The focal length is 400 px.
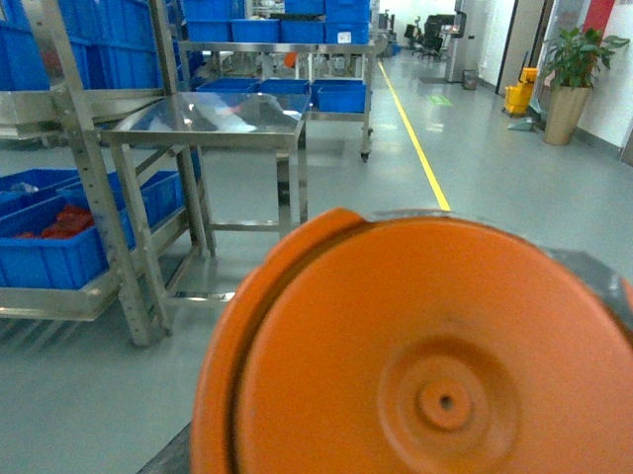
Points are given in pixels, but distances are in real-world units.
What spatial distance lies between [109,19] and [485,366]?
1588mm

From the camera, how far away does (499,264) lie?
78mm

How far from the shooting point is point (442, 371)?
7.5cm

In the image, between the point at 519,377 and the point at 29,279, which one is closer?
the point at 519,377

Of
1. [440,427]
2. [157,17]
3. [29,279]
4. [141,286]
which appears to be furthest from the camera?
[141,286]

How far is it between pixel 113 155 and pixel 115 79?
14.79 inches

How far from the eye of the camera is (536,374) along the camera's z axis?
0.235 ft

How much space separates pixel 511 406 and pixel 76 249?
4.241 feet

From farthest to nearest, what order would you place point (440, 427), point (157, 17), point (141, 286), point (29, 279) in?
point (141, 286) → point (157, 17) → point (29, 279) → point (440, 427)

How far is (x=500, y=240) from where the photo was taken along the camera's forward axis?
0.261 ft

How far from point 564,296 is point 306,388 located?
5.2 centimetres

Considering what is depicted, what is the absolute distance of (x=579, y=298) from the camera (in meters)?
0.07

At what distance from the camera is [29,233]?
4.363 feet

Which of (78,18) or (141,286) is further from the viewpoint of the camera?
(141,286)

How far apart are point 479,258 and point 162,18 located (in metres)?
1.72

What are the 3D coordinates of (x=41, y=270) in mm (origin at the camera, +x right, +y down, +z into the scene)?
(-823, 70, 1150)

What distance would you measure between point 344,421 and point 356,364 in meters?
0.01

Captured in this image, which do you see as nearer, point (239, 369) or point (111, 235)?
point (239, 369)

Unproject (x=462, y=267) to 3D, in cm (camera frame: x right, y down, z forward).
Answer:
(2.8, 0.4, 7.9)

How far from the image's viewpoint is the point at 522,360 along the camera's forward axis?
7.3cm

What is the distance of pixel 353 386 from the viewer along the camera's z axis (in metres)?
0.07

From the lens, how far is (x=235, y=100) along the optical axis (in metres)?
1.49

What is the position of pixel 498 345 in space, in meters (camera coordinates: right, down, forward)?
(0.033, 0.019, 0.074)
